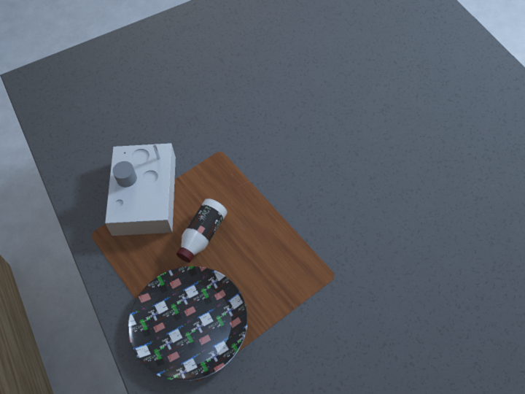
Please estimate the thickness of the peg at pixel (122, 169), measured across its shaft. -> Roughly 4 cm
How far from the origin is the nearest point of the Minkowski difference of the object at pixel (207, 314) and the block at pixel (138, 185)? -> Roughly 8 cm
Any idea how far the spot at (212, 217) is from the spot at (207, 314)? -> Roughly 18 cm
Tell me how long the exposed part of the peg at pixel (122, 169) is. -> Roughly 3 cm
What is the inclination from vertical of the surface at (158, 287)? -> Roughly 66°
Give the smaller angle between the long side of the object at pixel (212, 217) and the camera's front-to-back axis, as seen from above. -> Roughly 32°
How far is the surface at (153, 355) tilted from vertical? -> Roughly 69°
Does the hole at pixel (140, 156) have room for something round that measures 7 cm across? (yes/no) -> No
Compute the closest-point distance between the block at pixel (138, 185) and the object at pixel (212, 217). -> Roughly 3 cm
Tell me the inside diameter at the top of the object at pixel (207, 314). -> Roughly 21 cm
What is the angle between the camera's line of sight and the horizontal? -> Roughly 59°
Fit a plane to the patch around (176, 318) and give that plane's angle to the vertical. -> Roughly 90°
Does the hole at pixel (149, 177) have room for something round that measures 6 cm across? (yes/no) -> No
